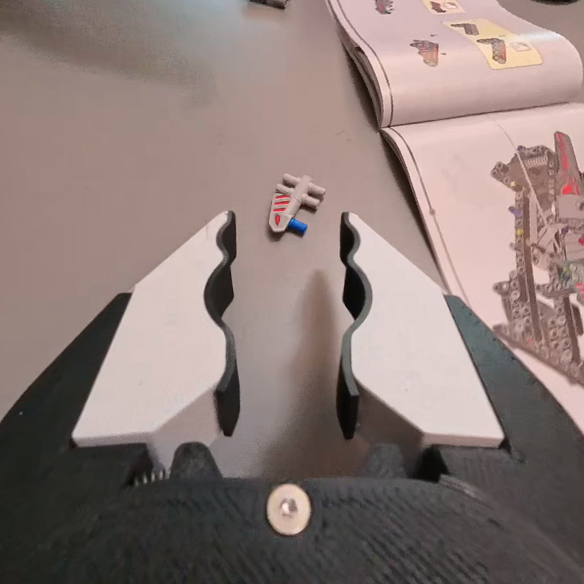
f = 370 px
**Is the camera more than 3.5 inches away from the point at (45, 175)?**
yes

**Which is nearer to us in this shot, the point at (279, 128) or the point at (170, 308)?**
the point at (170, 308)

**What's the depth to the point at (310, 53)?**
9.3 inches

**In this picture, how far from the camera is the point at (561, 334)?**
6.8 inches

